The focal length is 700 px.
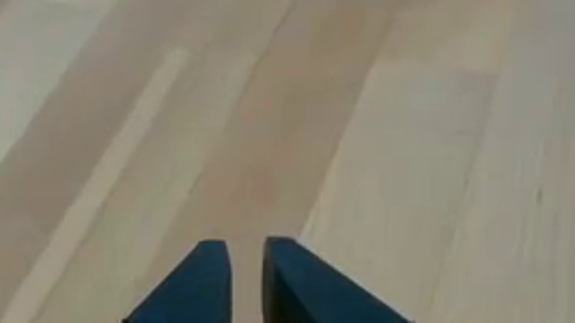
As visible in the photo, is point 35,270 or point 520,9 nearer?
point 35,270

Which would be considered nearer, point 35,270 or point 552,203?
point 552,203

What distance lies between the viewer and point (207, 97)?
294mm

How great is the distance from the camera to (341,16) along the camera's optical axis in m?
0.31

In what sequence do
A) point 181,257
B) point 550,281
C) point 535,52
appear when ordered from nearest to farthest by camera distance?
1. point 550,281
2. point 181,257
3. point 535,52

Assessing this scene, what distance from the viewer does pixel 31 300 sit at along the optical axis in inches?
9.77

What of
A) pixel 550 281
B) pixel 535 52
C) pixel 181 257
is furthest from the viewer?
pixel 535 52

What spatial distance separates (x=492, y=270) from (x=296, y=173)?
75mm

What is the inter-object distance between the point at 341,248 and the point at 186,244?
0.181 feet

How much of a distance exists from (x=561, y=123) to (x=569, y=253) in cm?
5.0

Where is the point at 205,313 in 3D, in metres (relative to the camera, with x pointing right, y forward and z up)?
(-0.009, 0.078, -0.017)

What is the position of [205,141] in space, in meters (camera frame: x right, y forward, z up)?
(-0.034, 0.280, 0.008)

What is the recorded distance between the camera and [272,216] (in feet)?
0.83

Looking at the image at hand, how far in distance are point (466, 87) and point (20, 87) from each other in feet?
0.66

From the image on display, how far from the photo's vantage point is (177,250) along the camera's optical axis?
25.0 centimetres

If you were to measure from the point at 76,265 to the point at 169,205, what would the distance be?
0.137 ft

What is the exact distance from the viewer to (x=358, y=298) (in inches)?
3.38

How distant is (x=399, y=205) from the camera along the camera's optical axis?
24.5 centimetres

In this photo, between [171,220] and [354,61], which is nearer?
[171,220]

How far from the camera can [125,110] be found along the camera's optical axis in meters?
0.30

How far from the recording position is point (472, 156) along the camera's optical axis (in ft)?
0.82

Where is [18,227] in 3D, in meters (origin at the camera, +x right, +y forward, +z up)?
(-0.109, 0.271, -0.027)

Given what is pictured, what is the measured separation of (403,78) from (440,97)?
17 millimetres
